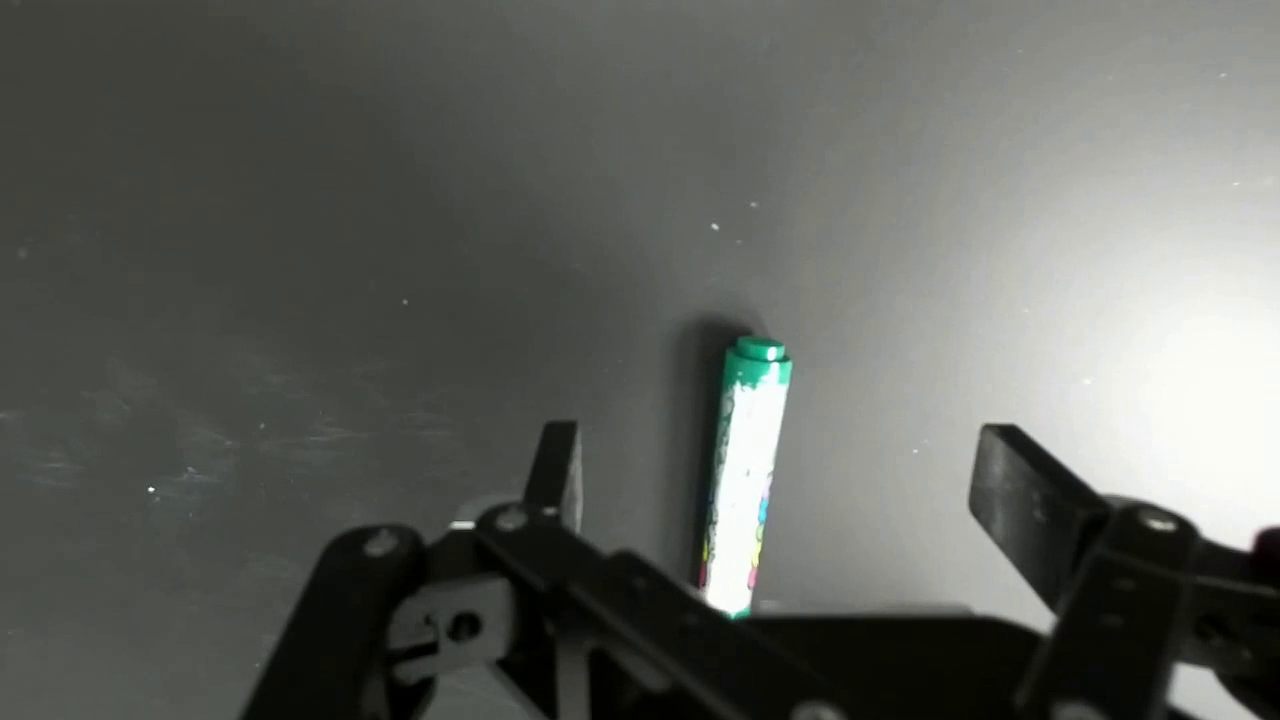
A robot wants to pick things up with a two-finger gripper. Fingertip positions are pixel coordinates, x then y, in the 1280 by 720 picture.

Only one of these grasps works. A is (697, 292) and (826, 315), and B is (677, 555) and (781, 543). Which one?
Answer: B

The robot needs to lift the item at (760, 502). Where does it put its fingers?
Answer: [[675, 457], [799, 469]]

